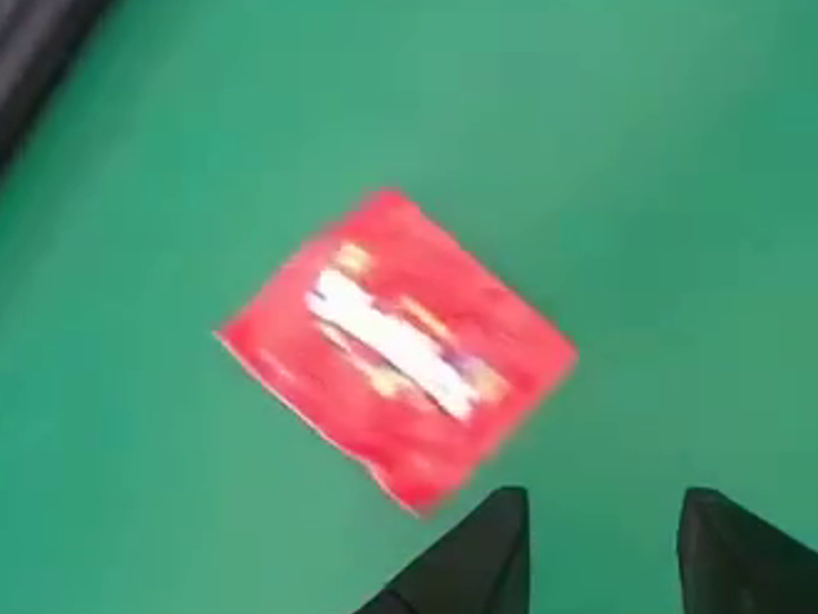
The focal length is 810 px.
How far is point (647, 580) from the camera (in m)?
0.25
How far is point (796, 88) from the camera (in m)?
0.27
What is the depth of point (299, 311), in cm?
24.9
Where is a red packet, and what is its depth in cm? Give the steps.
Position in the image: (386, 334)
Edges: (297, 256), (503, 439)
Apparent size = sqrt((503 - 297)^2 + (439 - 256)^2) = 276 px
Actual size: about 8.7 cm
Distance from the camera = focal length * actual size / apparent size = 810 * 8.7 / 276 = 25.5 cm
